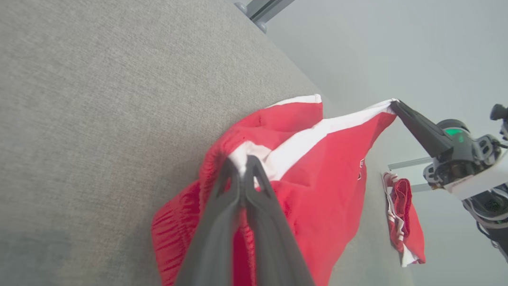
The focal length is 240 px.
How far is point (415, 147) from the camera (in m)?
0.946
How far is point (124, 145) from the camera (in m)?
0.138
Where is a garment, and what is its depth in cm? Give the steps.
Location: (403, 219)
Edges: (395, 174), (411, 263)
Size in pixels = sqrt((411 - 395)^2 + (263 - 174)^2) = 90 px
Real size: about 18.3 cm
Depth = focal length * real size / size in pixels = 240 * 18.3 / 90 = 48.8 cm
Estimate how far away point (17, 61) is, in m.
0.115
